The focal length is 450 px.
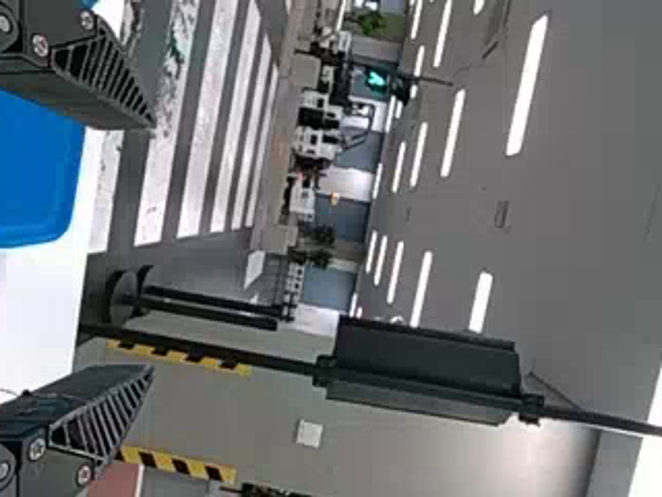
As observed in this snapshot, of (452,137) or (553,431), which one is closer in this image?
(553,431)

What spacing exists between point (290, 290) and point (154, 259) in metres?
7.019

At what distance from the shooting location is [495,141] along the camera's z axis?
4710 millimetres

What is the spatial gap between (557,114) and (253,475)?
10.907 feet

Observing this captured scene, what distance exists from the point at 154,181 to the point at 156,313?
0.753m

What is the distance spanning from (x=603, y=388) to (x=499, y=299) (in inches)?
59.31

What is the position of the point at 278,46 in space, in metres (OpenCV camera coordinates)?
(-0.640, -2.438, 5.353)

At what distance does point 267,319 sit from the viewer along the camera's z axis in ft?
7.846

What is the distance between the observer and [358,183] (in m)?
9.931

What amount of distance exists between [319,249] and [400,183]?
8.046 feet

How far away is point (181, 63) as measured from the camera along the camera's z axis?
99.31 inches

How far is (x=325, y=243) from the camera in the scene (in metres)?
9.844

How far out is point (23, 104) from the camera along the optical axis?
334 millimetres

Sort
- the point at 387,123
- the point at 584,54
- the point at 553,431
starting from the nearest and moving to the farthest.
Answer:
the point at 553,431 → the point at 584,54 → the point at 387,123

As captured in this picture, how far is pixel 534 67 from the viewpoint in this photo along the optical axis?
405.3 centimetres

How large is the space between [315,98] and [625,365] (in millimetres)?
6137

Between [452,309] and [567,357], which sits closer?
[567,357]

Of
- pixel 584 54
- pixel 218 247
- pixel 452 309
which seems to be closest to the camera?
pixel 584 54

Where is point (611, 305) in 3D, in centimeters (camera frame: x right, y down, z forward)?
(154.8, 31.5, 252.5)

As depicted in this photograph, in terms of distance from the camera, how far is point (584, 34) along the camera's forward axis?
3.322 metres

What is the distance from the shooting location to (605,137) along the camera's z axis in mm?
2861

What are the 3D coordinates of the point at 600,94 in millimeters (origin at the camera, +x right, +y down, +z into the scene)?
(1777, -1019, 2997)

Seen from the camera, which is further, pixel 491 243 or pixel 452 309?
pixel 452 309
